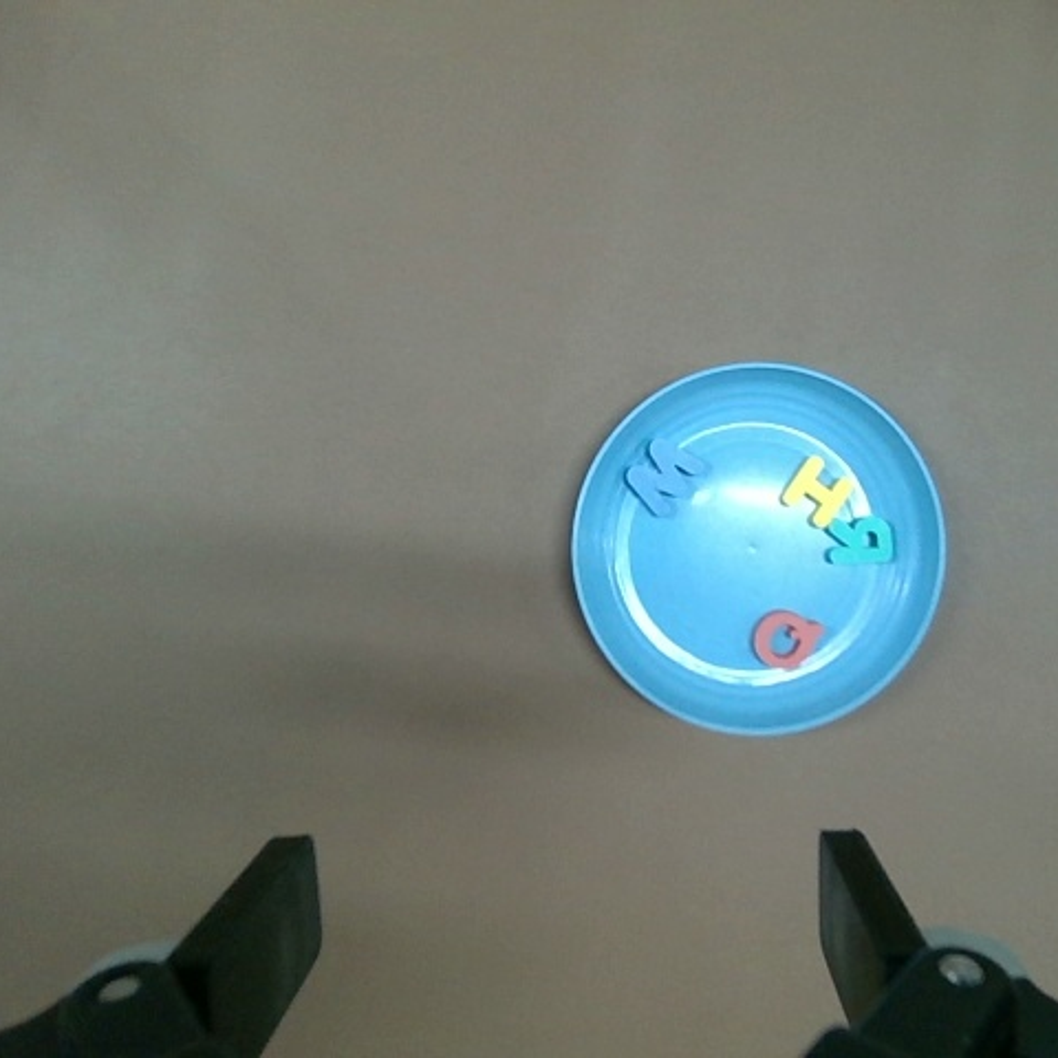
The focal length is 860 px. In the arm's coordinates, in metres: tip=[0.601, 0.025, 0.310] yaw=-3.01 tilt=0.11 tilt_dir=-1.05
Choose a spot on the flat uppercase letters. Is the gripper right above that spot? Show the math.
Flat uppercase letters: pixel (867, 543)
Where the gripper would land: (623, 631)
Error right in the image ≈ 0.136 m
Error up in the image ≈ 0.047 m
Image right, in the arm's axes = (cos(yaw), sin(yaw)) = (cos(-3.01), sin(-3.01)) = (-0.991, -0.131)
Image up, in the arm's axes = (-sin(yaw), cos(yaw)) = (0.131, -0.991)
Move = error right × image right + error up × image up = 0.136 × (-0.991, -0.131) + 0.047 × (0.131, -0.991) = (-0.129, -0.064) m
Target = tip + move = (0.601, 0.025) + (-0.129, -0.064) = (0.472, -0.039) m
Distance to move = √((-0.129)² + (-0.064)²) = 0.144 m
Lined up (within 0.02 m)? 0.144 ≥ 0.02, so no
